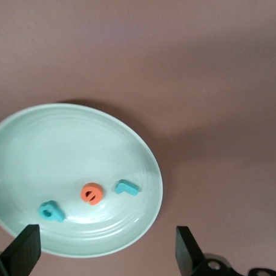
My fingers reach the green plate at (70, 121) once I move 4.4 cm to the left, 7.6 cm up and 8.3 cm forward.
